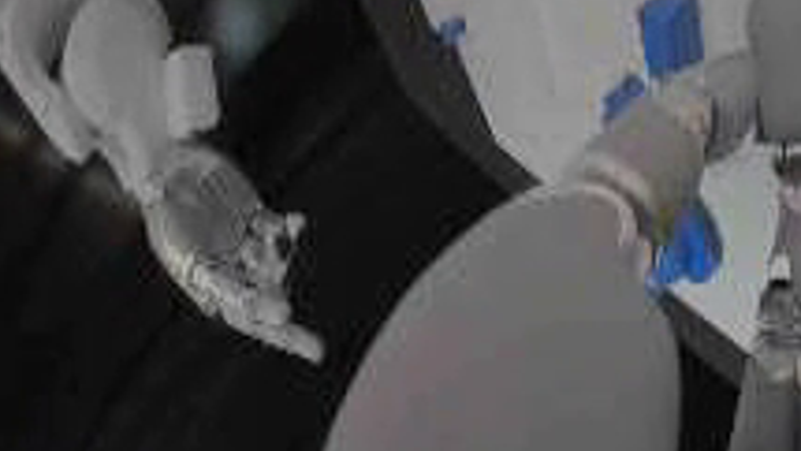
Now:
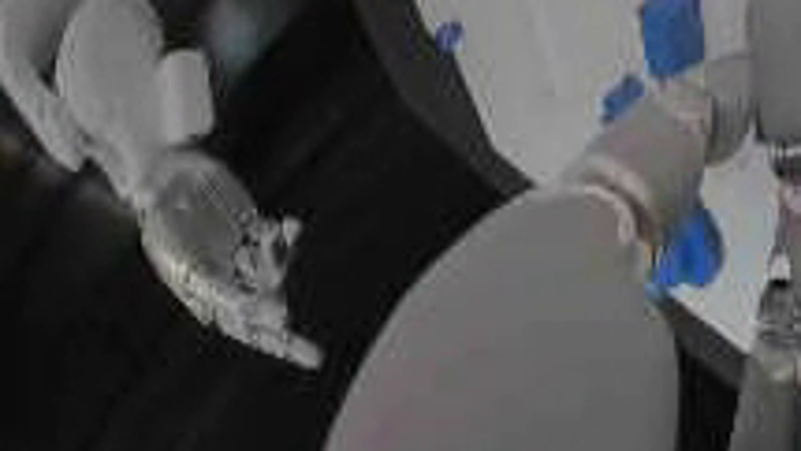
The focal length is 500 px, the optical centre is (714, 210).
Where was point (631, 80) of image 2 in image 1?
[631, 79]
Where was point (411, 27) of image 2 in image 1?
[415, 24]
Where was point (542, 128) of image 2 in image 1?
[543, 125]
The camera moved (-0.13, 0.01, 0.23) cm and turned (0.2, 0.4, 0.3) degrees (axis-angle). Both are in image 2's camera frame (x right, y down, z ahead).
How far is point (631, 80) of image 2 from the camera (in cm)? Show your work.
Match in image 1: (631, 79)
Lens distortion: too large to triangulate
Depth by eye ≈ 20.3 cm
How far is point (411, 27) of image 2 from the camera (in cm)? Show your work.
Match in image 1: (415, 24)
Lens distortion: too large to triangulate
Depth by eye ≈ 41.5 cm
